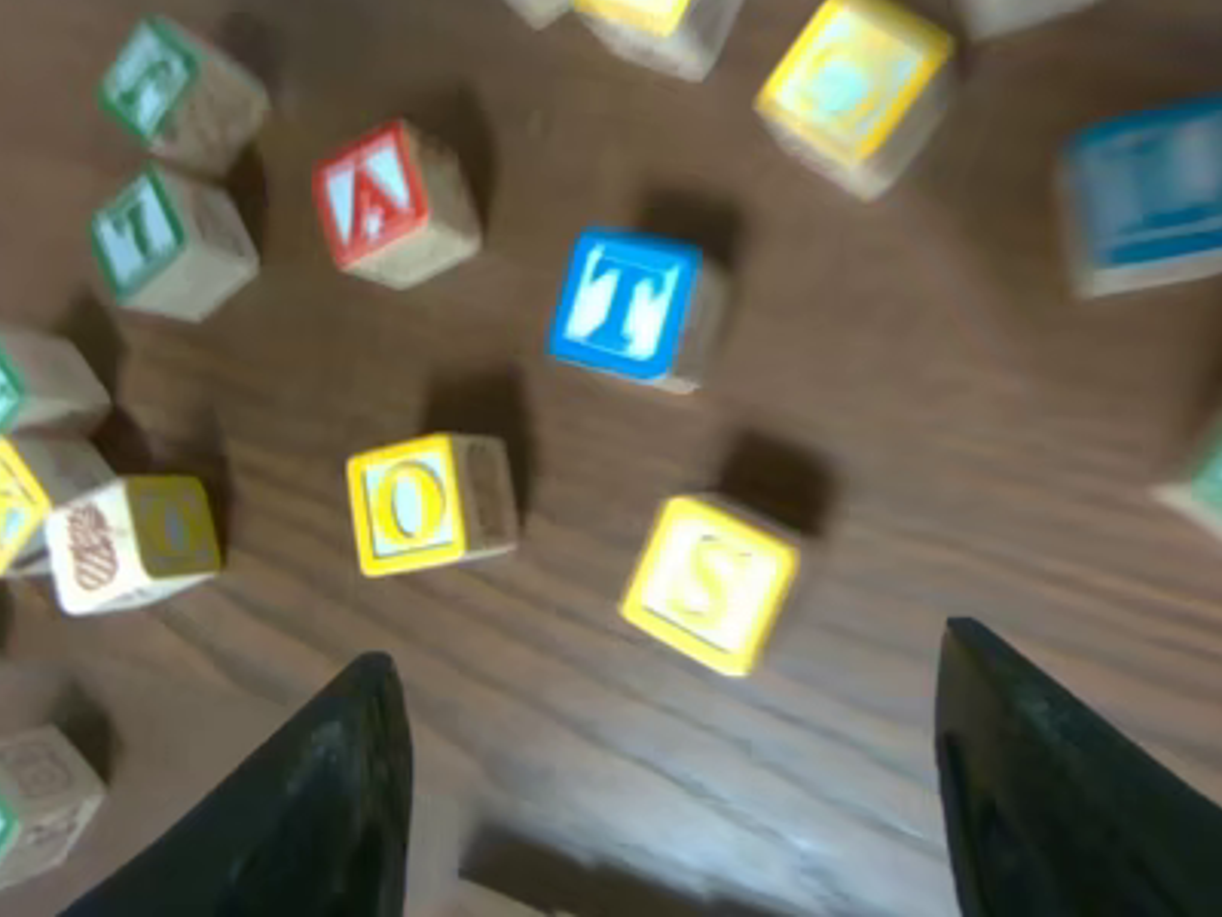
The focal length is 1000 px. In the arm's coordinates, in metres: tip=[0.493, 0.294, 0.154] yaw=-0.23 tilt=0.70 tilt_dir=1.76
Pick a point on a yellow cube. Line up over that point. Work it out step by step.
Yellow cube: at (719, 563)
Spot straight below the gripper: (848, 629)
Gap right in the picture ≈ -0.023 m
Gap up in the picture ≈ 0.014 m
Picture right, in the arm's axes = (cos(yaw), sin(yaw)) = (cos(-0.23), sin(-0.23)) = (0.974, -0.228)
Picture up, in the arm's axes = (-sin(yaw), cos(yaw)) = (0.228, 0.974)
Move = gap right · picture right + gap up · picture up = -0.023 · (0.974, -0.228) + 0.014 · (0.228, 0.974) = (-0.019, 0.019) m
Target = tip + move = (0.493, 0.294) + (-0.019, 0.019) = (0.474, 0.313) m
Distance to move = √((-0.019)² + 0.019²) = 0.027 m
Lined up to begin with (within 0.02 m)? 0.027 ≥ 0.02, so no
